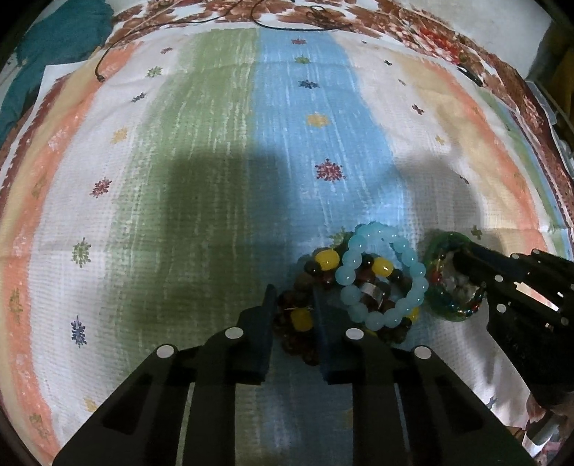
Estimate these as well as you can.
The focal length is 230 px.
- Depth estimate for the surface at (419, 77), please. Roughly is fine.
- Approx. 10 in.
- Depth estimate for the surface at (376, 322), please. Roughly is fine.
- Approx. 4 in.
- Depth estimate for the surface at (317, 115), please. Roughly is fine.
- Approx. 7 in.
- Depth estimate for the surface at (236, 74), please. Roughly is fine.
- Approx. 8 in.
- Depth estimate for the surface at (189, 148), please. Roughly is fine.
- Approx. 6 in.
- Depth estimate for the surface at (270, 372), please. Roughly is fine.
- Approx. 4 in.
